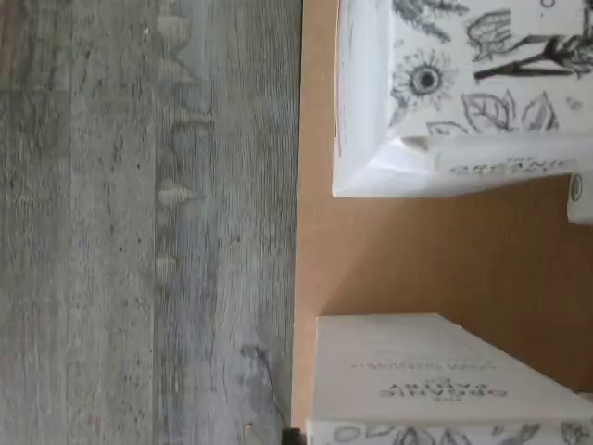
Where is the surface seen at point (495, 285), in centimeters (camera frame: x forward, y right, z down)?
(30.3, 10.3, 2.8)

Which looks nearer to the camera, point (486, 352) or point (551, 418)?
point (551, 418)

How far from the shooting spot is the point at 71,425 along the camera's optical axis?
1.205 ft

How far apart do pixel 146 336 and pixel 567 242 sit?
26.2cm

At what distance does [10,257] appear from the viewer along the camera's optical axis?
0.365m

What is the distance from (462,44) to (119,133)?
0.971ft

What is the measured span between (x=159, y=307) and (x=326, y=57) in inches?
7.54

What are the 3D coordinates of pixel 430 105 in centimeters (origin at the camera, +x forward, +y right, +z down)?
(11.9, 2.7, -2.7)

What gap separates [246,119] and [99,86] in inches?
3.82

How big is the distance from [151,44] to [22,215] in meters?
0.139

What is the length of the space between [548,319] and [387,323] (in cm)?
9.8

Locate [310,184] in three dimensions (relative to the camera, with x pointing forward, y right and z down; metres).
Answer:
(0.305, 0.003, -0.026)

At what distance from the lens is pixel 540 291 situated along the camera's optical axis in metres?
0.303

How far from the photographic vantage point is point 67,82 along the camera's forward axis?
1.204 feet

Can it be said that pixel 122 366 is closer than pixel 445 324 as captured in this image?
No

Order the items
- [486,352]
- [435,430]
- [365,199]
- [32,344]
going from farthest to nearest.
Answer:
1. [32,344]
2. [365,199]
3. [486,352]
4. [435,430]

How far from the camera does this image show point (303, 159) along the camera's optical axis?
0.306 m

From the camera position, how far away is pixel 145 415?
0.369 metres

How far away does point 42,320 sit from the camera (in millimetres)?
366

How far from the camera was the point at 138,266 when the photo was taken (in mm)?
369

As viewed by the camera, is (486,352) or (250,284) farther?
(250,284)

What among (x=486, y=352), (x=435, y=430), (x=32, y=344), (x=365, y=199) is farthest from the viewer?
(x=32, y=344)

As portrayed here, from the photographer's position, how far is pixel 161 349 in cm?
37.0
